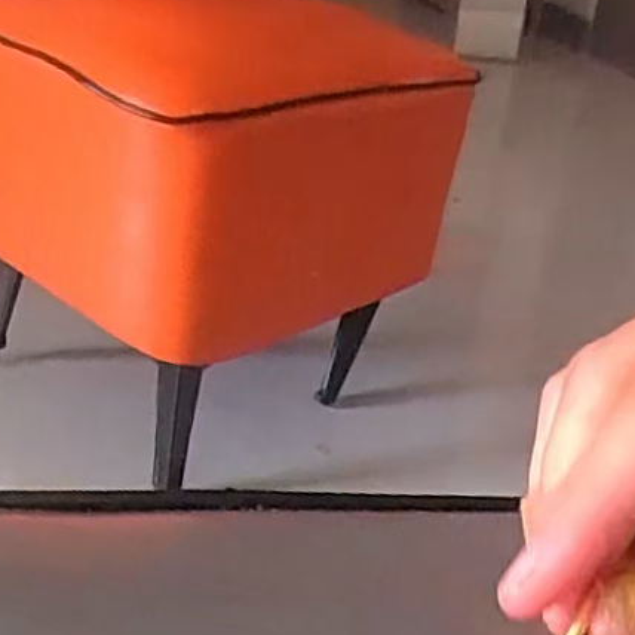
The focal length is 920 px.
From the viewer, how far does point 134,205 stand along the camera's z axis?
508 mm

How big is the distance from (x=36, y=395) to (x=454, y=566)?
22.71 inches

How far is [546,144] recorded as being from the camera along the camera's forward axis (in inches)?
72.23

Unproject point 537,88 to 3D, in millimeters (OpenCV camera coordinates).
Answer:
(411, -426, 1762)

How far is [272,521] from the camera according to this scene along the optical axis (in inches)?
8.55

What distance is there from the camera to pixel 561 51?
80.65 inches

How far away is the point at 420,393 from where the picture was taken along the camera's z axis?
77.5 centimetres

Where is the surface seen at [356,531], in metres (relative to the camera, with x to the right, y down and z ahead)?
(0.009, 0.051, 0.218)

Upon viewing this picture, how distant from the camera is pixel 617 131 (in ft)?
5.89

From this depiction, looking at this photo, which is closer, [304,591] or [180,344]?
[304,591]

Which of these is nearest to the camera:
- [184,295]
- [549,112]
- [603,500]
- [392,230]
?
[603,500]

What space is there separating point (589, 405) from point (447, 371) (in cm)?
66.9

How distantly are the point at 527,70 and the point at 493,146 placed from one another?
0.15 meters

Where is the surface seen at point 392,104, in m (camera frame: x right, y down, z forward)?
(0.045, -0.129, 0.571)

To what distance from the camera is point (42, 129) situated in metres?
0.55

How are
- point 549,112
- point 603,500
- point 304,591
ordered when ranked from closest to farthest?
point 603,500
point 304,591
point 549,112

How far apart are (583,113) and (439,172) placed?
1.29 metres

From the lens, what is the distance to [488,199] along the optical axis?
1.80 m

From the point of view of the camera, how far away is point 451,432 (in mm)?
749

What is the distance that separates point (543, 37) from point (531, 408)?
1.45 metres

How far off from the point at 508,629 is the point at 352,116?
15.30 inches

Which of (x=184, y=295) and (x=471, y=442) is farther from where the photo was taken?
(x=471, y=442)
